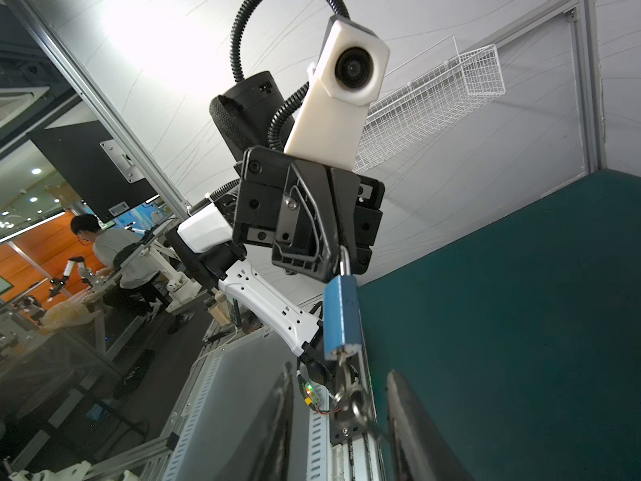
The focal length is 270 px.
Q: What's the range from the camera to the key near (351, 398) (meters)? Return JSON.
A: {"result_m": 0.080}
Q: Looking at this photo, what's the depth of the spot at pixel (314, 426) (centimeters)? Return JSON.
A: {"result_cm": 53.4}
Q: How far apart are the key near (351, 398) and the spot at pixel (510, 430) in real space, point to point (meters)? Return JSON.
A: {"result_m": 0.438}
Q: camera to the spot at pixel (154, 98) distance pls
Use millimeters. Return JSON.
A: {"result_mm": 634}
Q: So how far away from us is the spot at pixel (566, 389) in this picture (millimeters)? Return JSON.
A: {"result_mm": 366}
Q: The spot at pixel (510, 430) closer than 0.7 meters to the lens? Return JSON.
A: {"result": true}
